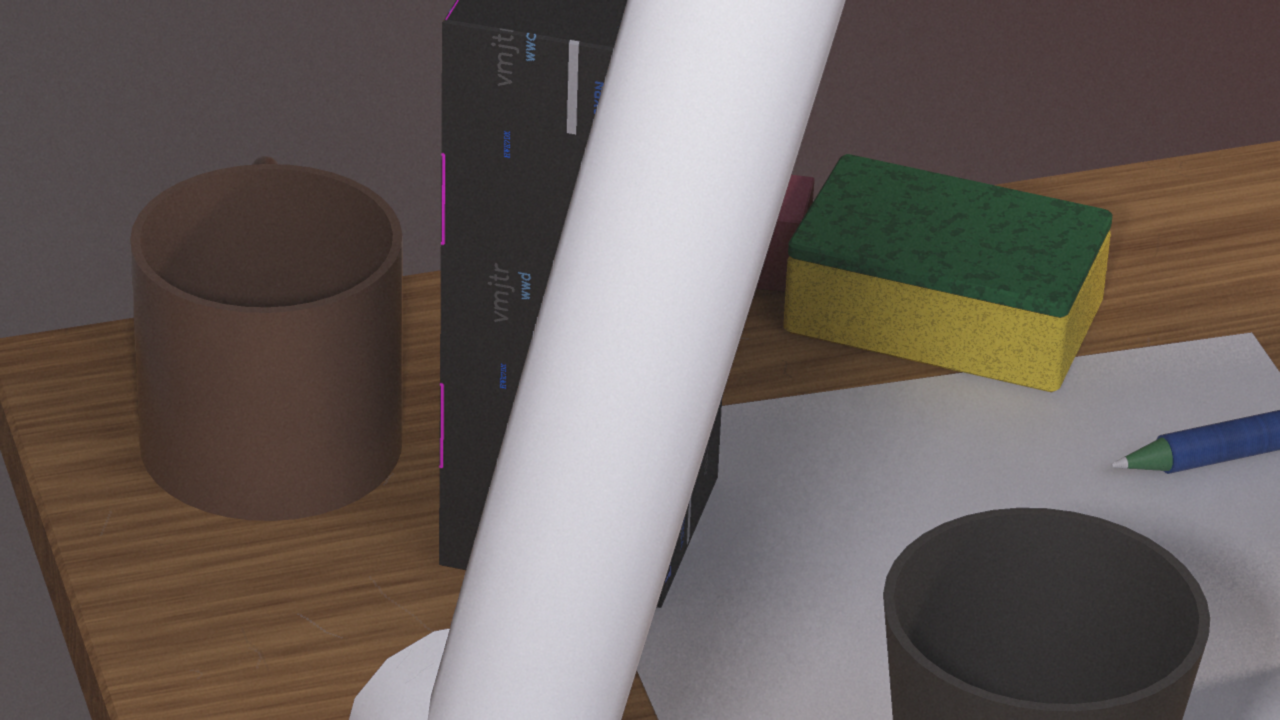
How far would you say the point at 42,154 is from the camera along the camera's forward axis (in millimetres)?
3235

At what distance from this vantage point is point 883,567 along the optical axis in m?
1.296

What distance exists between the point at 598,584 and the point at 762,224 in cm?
9.3

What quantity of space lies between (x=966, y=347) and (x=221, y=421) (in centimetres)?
25.7

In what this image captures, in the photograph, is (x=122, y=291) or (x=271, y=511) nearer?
(x=271, y=511)

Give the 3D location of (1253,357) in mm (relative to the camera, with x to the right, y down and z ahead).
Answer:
(208, -1, 1398)

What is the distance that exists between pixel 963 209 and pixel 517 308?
23.0 centimetres

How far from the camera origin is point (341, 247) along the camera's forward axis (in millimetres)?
1337

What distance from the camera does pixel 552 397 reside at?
89.0 centimetres

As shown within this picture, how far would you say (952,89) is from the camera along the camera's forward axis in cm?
336.0

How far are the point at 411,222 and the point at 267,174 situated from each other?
1845 mm

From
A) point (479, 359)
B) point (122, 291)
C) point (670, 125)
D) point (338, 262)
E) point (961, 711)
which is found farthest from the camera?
point (122, 291)

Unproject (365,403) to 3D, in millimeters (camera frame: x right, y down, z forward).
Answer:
(-86, 14, 1298)

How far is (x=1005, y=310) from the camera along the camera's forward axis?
53.69 inches

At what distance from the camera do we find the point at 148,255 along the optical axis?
1.310 m

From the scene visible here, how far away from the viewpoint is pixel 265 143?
3.259 m

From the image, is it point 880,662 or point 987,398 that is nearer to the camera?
point 880,662
